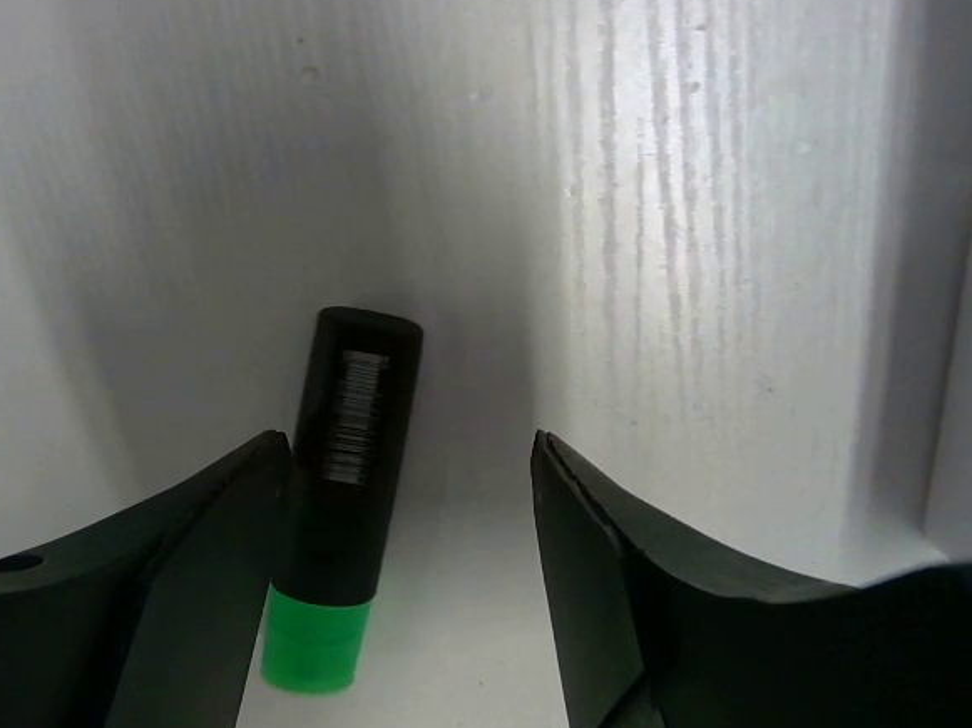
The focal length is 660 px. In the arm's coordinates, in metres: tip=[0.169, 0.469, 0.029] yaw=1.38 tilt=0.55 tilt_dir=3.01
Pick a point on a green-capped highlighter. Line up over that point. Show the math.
Green-capped highlighter: pixel (363, 353)
Spot straight below the gripper: (410, 439)
Gap right in the picture ≈ -0.010 m
Gap up in the picture ≈ 0.021 m
Picture right, in the arm's axes = (cos(yaw), sin(yaw)) = (cos(1.38), sin(1.38)) = (0.190, 0.982)
Picture up, in the arm's axes = (-sin(yaw), cos(yaw)) = (-0.982, 0.190)
Move = gap right · picture right + gap up · picture up = -0.010 · (0.190, 0.982) + 0.021 · (-0.982, 0.190) = (-0.023, -0.006) m
Goal = tip + move = (0.169, 0.469) + (-0.023, -0.006) = (0.146, 0.463) m
Length of the move = √((-0.023)² + (-0.006)²) = 0.024 m
Lined up already (within 0.02 m)? 0.024 ≥ 0.02, so no
